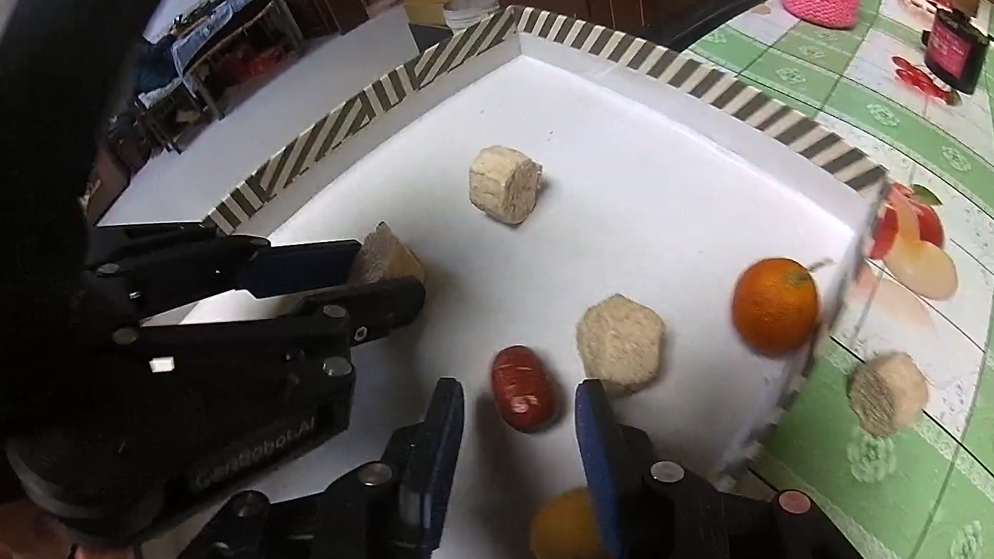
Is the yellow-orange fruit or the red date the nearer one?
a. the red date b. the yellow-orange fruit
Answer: b. the yellow-orange fruit
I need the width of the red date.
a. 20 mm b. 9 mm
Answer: a. 20 mm
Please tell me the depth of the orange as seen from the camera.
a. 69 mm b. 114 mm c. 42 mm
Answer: b. 114 mm
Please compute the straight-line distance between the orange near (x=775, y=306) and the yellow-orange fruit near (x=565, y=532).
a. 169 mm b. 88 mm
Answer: b. 88 mm
